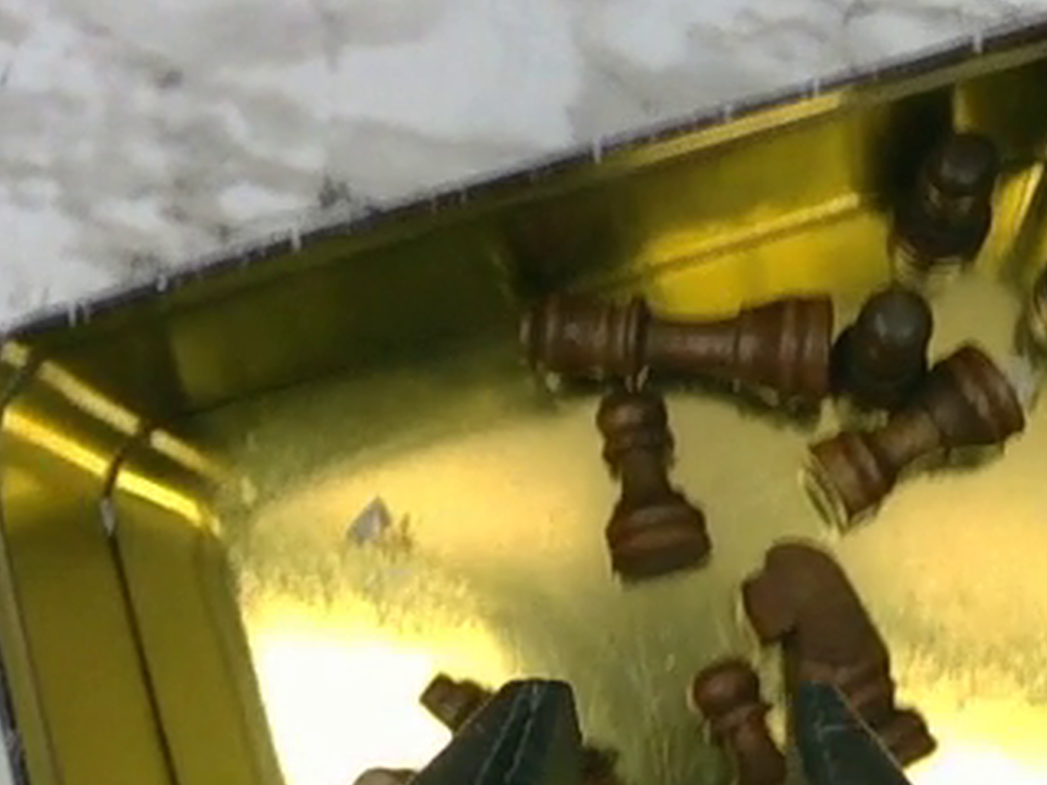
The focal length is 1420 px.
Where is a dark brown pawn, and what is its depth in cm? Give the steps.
Position in the image: (966, 410)
Opposite edges: (813, 485), (1009, 380)
Size in pixels = √((1009 - 813)² + (485 - 380)²) = 222 px
Actual size ≈ 3.3 cm
Depth = focal length · actual size / size in pixels = 1420 · 3.3 / 222 = 21.1 cm
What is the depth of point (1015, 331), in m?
0.231
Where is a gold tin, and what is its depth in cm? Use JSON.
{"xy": [283, 475], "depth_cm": 22.7}
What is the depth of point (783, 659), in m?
0.216
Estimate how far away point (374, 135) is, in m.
0.240
